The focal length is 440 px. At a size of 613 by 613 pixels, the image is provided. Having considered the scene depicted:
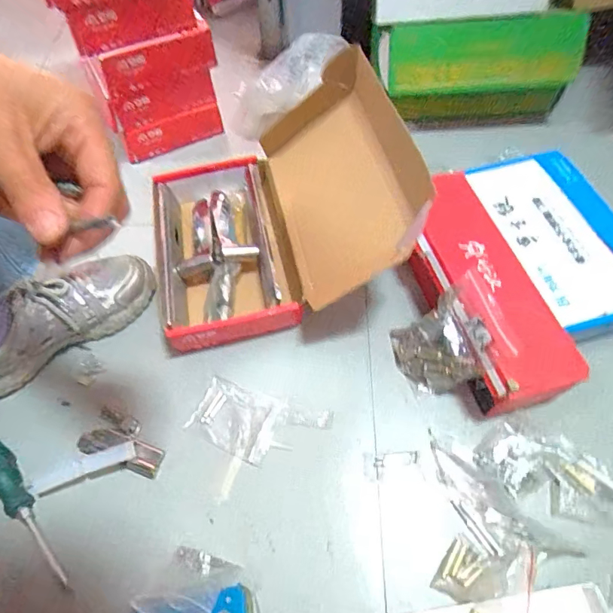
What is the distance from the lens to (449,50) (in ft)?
2.00

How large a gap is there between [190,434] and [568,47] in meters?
0.73

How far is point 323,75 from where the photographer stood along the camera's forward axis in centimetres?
52.9

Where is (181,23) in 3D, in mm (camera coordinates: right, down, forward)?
(-162, -364, 562)

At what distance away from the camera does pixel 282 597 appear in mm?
400

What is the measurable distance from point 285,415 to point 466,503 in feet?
0.66

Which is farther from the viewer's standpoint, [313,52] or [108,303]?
[313,52]

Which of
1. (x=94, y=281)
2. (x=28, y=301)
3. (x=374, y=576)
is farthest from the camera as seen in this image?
(x=94, y=281)

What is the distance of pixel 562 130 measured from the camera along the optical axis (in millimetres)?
708

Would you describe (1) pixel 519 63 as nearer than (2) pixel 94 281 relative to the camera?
No

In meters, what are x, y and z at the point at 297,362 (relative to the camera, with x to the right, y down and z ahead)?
(-0.010, 0.066, 0.513)

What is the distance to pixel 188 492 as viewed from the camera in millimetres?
447

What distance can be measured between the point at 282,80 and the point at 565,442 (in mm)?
596

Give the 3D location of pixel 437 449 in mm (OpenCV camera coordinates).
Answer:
(136, 148, 451)

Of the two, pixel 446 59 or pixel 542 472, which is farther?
pixel 446 59

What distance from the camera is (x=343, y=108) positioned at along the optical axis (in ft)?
1.76

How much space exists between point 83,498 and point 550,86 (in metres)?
0.82

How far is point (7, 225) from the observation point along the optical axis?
1.305 ft

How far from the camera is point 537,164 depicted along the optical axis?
0.57 metres

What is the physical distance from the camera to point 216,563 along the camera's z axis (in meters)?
0.41

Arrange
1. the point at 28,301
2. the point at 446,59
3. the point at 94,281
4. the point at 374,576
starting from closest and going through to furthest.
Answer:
the point at 374,576, the point at 28,301, the point at 94,281, the point at 446,59

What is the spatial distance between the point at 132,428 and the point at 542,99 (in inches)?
29.24

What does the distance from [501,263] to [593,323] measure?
0.11m
